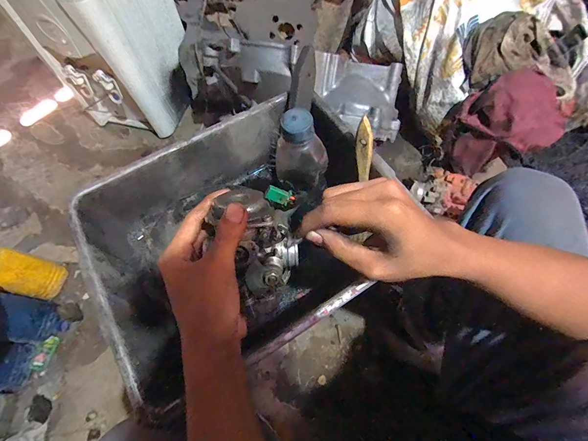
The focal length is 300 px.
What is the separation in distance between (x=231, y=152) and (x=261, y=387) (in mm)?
556

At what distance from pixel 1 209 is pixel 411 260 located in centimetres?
120.6

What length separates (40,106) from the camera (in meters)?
1.108

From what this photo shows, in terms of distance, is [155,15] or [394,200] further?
[155,15]

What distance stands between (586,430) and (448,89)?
747mm

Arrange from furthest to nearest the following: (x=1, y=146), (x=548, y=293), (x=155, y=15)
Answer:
1. (x=1, y=146)
2. (x=155, y=15)
3. (x=548, y=293)

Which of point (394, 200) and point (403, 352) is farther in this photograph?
point (403, 352)

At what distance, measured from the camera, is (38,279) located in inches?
29.24

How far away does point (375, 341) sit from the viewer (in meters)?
0.756

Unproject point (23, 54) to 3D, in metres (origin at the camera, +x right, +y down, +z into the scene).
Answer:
(-1.069, -0.659, 1.197)

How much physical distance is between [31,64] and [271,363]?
1.434 m

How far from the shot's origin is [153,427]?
286 mm

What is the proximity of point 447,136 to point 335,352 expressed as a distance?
0.664 meters

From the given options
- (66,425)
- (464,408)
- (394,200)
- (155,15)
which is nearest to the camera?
(394,200)

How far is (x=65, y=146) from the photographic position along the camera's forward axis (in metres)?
1.035

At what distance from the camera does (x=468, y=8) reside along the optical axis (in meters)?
0.799

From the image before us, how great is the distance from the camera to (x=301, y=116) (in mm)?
291

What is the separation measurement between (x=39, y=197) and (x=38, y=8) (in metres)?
0.538

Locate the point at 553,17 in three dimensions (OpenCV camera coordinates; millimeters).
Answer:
(653, -512, 763)

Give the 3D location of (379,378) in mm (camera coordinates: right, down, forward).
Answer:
(206, 379, 724)

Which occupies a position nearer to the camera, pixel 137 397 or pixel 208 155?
pixel 137 397

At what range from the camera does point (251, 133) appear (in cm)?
47.1

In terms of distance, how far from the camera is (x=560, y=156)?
93.7cm
